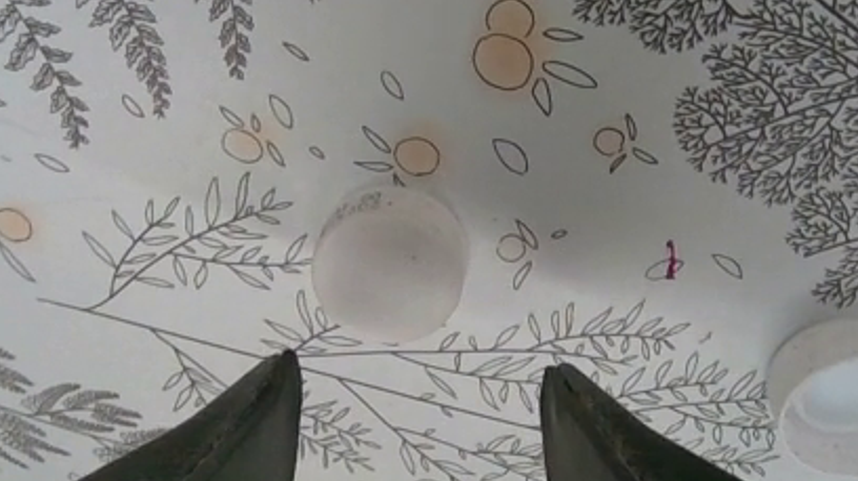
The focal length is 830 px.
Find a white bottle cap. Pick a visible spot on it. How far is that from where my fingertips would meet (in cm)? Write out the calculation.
Where the fingertips would meet: pixel (419, 376), depth ≈ 14.9 cm
White bottle cap: pixel (390, 261), depth ≈ 15.5 cm
Ahead = object depth − fingertip depth = 15.5 − 14.9 = 0.6 cm
Right of the fingertips ≈ -0.5 cm
Down from the fingertips ≈ -2.1 cm
Distance = √(ahead² + right² + down²) = √(0.6² + (-0.5)² + (-2.1)²) = 2.2 cm
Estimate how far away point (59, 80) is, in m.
0.158
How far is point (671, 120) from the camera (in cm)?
14.9
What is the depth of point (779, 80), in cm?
14.3
